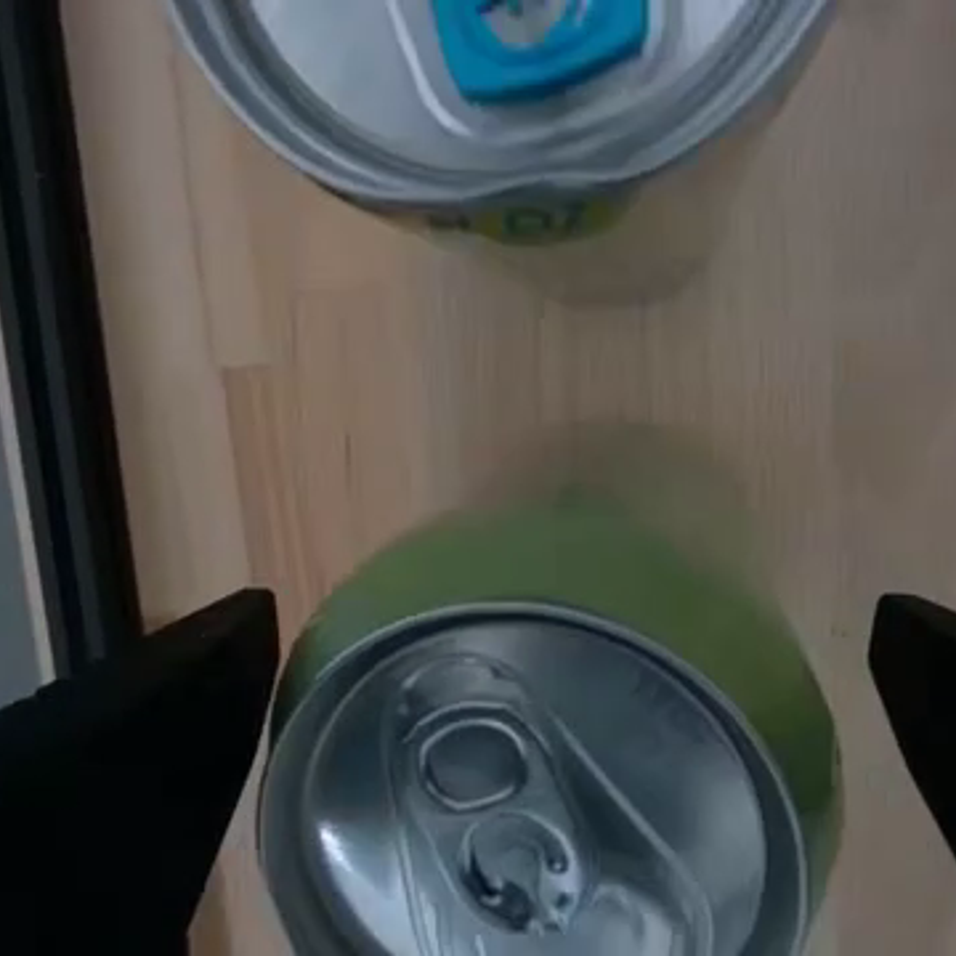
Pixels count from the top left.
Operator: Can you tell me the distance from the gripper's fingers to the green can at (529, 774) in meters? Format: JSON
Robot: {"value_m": 0.031}
